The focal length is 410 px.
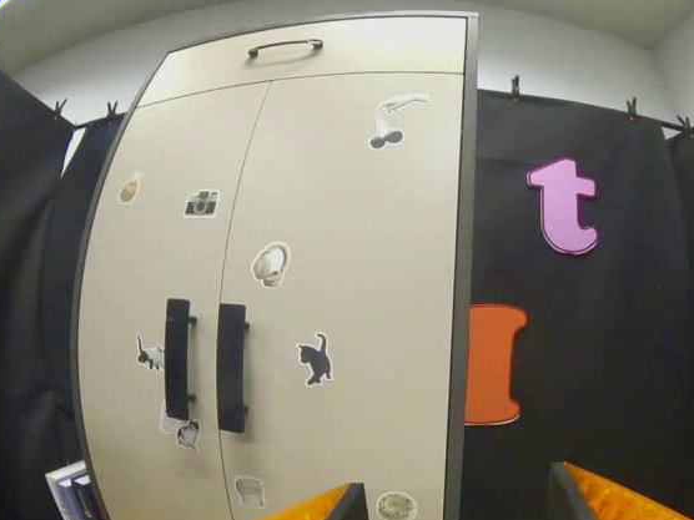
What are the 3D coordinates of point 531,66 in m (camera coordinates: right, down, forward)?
(0.807, -1.109, 1.601)

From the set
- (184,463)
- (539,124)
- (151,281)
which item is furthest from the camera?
(539,124)

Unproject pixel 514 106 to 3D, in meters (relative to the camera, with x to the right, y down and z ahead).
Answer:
(0.469, -0.544, 1.057)

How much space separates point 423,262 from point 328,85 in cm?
32.3

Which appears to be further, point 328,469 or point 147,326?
point 147,326

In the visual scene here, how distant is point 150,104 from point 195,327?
454 mm

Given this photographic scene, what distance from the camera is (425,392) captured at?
387mm

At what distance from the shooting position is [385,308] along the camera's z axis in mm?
414

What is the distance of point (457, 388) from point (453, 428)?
0.050m

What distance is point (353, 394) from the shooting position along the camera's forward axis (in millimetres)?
395

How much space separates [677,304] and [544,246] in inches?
15.99

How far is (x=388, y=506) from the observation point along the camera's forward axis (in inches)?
14.13

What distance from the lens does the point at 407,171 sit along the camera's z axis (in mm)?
454

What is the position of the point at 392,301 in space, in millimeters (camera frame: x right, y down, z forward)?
(47, 49, 415)

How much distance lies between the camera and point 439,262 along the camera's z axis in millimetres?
420

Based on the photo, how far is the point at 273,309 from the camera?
0.430 meters

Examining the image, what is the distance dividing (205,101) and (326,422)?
548 millimetres

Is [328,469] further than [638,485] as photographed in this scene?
No

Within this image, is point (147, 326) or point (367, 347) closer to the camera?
point (367, 347)

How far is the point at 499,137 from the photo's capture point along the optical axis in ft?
3.323

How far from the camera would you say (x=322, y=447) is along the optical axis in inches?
15.17

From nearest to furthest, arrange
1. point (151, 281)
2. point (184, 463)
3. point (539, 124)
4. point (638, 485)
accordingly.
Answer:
point (184, 463)
point (151, 281)
point (638, 485)
point (539, 124)

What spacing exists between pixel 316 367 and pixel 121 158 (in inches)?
18.87
